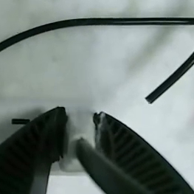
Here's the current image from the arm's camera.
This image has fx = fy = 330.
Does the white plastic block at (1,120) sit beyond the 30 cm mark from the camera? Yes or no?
No.

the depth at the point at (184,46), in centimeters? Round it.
14 cm or so.

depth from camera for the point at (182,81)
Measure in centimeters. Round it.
It's about 14 cm away.

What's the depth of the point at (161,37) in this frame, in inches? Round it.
That's 5 in.

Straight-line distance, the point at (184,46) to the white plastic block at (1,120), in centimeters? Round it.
Somewhere around 8 cm.

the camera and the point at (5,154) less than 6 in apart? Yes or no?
Yes.

